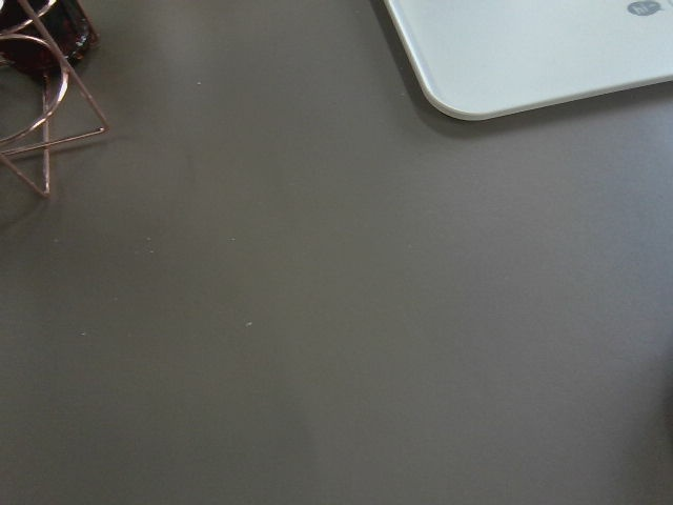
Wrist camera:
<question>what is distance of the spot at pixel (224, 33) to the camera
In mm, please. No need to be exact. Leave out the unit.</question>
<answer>378</answer>
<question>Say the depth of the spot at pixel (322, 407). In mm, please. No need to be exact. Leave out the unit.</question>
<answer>263</answer>
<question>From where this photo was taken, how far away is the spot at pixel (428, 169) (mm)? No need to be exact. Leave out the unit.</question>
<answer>324</answer>
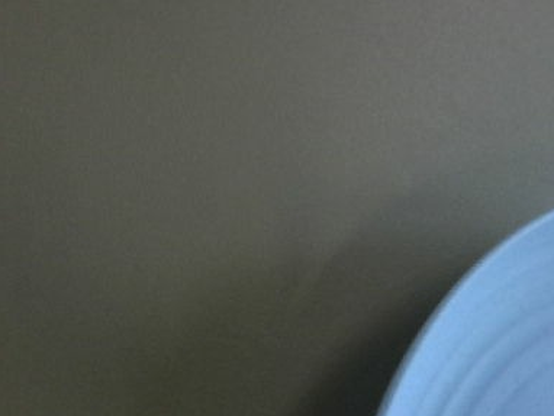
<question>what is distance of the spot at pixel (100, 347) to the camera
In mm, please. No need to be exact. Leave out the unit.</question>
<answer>179</answer>
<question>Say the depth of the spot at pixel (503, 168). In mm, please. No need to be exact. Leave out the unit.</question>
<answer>223</answer>
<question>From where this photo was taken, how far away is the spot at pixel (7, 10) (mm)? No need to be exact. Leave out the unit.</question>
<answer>193</answer>
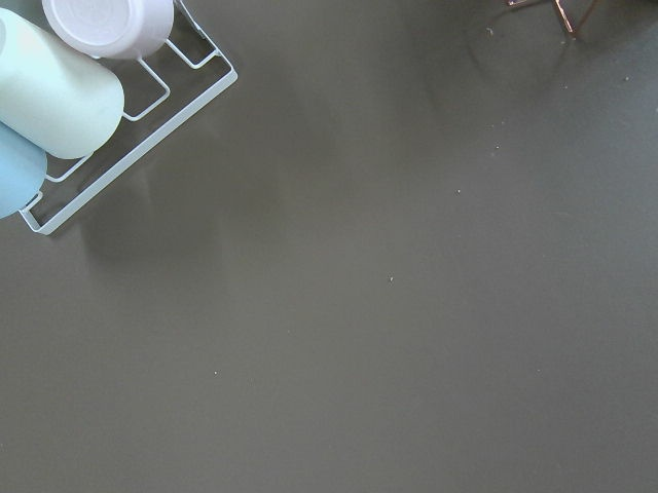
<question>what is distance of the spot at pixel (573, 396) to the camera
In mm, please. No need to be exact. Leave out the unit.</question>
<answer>357</answer>
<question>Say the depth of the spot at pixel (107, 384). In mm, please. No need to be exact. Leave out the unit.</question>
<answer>401</answer>
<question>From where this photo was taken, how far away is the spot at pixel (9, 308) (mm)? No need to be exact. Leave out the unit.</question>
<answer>422</answer>
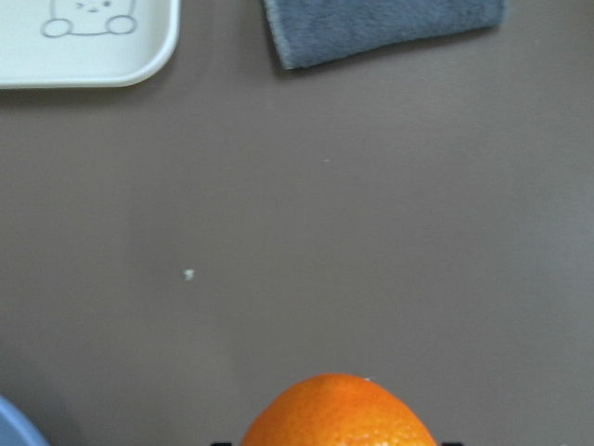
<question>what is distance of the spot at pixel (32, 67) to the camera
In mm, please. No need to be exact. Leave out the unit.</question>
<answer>266</answer>
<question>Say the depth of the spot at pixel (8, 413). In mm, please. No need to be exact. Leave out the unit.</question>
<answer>222</answer>
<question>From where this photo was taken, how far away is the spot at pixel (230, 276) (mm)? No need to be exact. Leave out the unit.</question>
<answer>236</answer>
